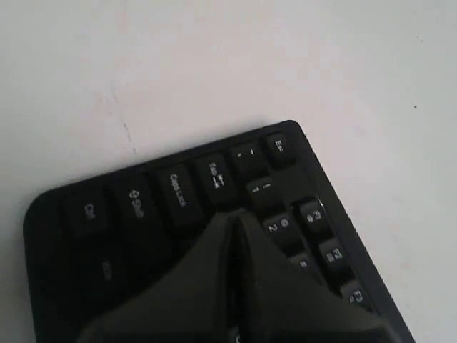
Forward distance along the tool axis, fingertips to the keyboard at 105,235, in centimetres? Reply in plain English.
Only counting the approach direction, the keyboard at 105,235 is forward of the fingertip plane by 2.4 centimetres.
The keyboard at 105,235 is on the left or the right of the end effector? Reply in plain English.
Measured against the claw, the keyboard at 105,235 lies left.
